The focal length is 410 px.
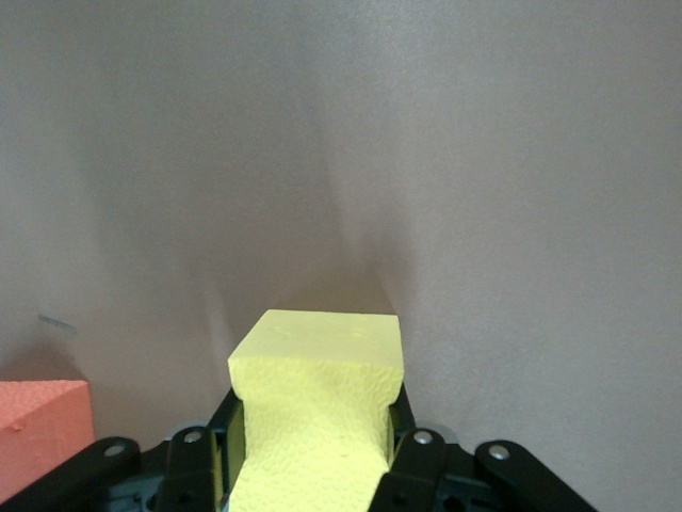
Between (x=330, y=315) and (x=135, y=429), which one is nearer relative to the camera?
(x=330, y=315)

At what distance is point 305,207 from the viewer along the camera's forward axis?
0.188 metres

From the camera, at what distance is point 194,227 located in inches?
7.54

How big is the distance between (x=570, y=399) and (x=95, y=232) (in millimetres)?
237

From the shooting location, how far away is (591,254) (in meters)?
0.184

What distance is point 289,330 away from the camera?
0.161 meters

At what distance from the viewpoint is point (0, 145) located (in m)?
0.191

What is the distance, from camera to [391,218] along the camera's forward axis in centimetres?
18.7

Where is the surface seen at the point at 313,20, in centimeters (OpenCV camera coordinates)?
(-1.3, -10.4, 17.8)

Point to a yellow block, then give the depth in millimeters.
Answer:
(320, 363), 132 millimeters

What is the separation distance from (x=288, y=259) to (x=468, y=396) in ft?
0.348

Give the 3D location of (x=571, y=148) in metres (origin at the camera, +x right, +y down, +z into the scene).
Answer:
(0.100, -0.049, 0.179)

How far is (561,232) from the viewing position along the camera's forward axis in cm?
18.4

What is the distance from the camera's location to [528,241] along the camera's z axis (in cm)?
18.5

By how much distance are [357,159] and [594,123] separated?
10.4 cm

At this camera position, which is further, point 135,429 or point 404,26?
point 135,429

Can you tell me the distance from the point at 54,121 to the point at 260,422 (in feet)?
0.548
